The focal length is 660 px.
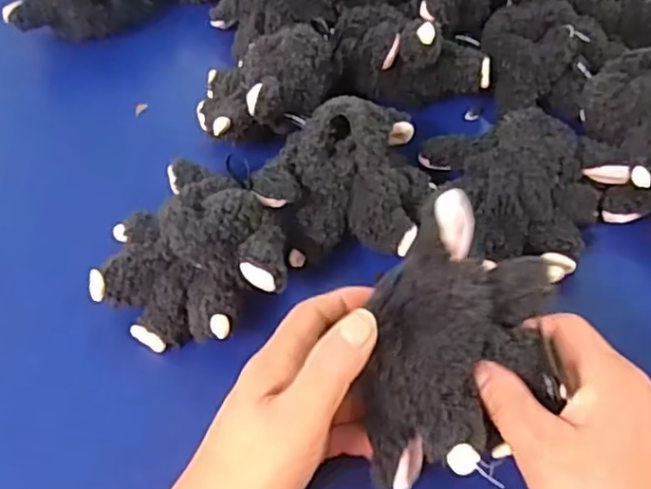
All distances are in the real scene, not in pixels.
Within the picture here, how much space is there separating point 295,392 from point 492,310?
0.356ft

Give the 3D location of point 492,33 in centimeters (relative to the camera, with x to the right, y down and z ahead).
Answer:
(13.2, -16.6, 51.3)

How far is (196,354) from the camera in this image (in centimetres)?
40.3

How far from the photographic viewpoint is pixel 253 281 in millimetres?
374

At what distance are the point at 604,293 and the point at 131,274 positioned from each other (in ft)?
0.970

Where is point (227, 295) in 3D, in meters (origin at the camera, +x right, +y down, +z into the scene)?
(-0.057, 0.030, 0.382)

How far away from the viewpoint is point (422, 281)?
317 millimetres

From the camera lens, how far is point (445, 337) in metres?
0.306

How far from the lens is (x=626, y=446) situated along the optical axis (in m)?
0.275

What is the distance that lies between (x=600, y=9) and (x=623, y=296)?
24.4cm

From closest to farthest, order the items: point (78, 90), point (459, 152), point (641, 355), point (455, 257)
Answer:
point (455, 257), point (641, 355), point (459, 152), point (78, 90)

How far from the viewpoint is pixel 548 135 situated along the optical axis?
17.11 inches

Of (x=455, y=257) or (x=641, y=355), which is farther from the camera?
(x=641, y=355)

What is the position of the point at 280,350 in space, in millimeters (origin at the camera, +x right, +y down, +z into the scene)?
(-22, 51, 318)

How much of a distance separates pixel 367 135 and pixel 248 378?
179 millimetres

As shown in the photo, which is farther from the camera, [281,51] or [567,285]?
[281,51]

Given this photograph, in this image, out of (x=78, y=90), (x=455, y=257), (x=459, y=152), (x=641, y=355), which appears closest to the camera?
(x=455, y=257)

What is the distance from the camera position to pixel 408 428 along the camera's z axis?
1.039ft

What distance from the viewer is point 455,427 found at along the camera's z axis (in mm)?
299

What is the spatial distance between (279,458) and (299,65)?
0.945 feet

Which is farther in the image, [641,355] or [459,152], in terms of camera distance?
[459,152]

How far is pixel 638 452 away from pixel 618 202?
0.204 meters

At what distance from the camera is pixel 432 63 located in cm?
48.0
